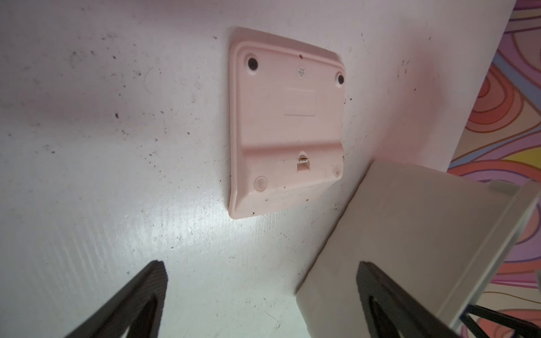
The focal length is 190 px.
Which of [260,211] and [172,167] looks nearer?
[172,167]

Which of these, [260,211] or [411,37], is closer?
[260,211]

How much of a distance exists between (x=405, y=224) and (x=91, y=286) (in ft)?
0.982

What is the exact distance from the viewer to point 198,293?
200 mm

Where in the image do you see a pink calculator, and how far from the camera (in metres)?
(285, 126), 0.161 metres

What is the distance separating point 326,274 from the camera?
268 millimetres

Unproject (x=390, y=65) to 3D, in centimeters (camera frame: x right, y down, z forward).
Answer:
(14.5, -11.6, 23.1)

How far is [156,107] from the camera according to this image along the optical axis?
0.421 feet

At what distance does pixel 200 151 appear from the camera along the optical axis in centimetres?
15.2

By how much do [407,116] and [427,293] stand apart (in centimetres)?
22.2

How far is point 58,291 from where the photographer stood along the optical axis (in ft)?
0.446

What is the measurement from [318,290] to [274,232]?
117mm

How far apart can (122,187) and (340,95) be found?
0.655 ft

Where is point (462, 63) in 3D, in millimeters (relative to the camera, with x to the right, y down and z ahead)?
(322, -162, 319)

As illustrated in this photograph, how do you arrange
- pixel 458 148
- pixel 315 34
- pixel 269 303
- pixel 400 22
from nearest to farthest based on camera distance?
1. pixel 315 34
2. pixel 400 22
3. pixel 269 303
4. pixel 458 148

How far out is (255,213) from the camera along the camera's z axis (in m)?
0.191

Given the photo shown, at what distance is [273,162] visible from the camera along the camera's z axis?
158 millimetres

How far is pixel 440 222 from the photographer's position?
0.191 metres
